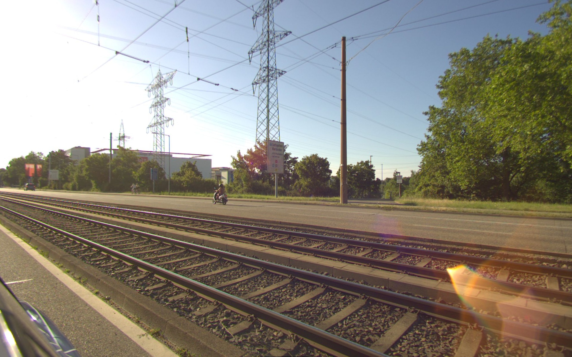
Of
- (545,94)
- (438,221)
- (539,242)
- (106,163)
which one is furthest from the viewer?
(106,163)

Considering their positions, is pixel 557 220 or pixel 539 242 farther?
pixel 557 220

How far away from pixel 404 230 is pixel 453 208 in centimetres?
936

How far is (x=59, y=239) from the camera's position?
8.76m

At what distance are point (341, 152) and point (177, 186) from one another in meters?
32.4

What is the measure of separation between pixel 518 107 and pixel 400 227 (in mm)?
13183

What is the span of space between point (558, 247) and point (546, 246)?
21 centimetres

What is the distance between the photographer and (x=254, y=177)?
45.2m

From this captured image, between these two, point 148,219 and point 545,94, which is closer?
point 148,219

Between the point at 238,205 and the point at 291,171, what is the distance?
75.1 feet

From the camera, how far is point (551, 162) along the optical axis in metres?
25.6

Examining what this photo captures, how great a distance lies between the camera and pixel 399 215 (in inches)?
577

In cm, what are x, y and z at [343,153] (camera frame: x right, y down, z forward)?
(444, -165, 2130)

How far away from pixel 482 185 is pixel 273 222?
3060cm

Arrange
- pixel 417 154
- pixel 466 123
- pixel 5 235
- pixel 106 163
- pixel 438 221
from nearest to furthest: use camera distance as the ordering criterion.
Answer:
pixel 5 235 < pixel 438 221 < pixel 466 123 < pixel 417 154 < pixel 106 163

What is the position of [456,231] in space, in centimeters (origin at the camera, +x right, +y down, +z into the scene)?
(549, 164, 931)

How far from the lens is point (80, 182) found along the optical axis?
2772 inches

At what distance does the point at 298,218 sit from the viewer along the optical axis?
42.6 ft

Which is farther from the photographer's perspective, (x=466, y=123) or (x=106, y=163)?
(x=106, y=163)

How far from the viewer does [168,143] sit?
4245 cm

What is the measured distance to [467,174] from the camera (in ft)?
88.0

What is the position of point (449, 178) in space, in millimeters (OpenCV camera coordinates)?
(18361, 92, 32600)

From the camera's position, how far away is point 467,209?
630 inches
